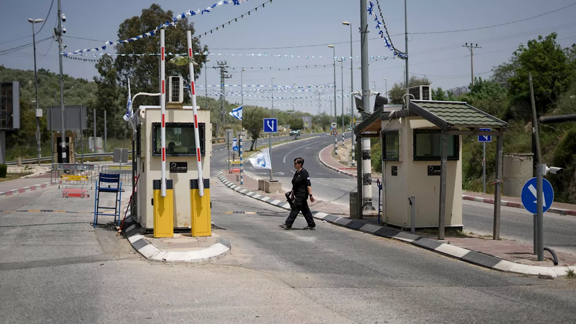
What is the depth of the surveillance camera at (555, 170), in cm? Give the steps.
Endpoints: (545, 166), (563, 169)
Physical span ≈ 29.2 cm
Span in the image = √((563 - 545)² + (169 - 166)²) = 18 px
Focal length ≈ 550 px
Depth = focal length · physical span / span in the image = 550 · 29.2 / 18 = 892.2 cm
